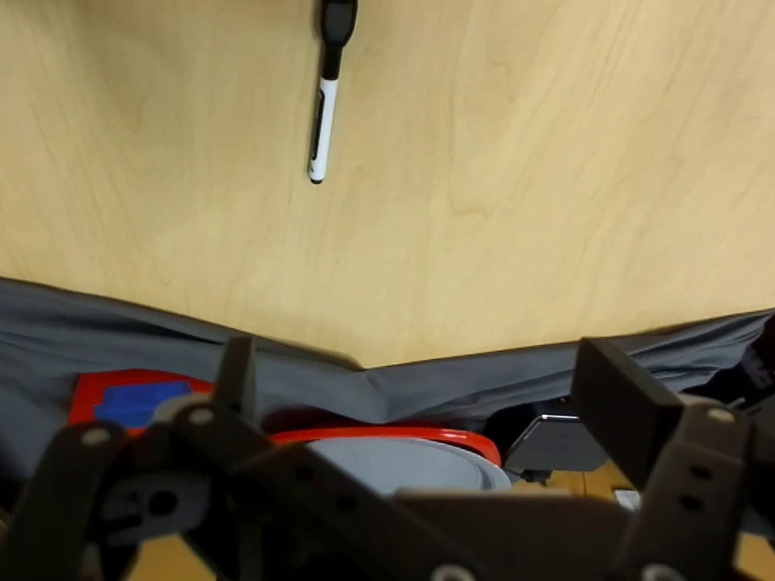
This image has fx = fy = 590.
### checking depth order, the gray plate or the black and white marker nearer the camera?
The black and white marker

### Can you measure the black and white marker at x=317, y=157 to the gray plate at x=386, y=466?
39.1 centimeters

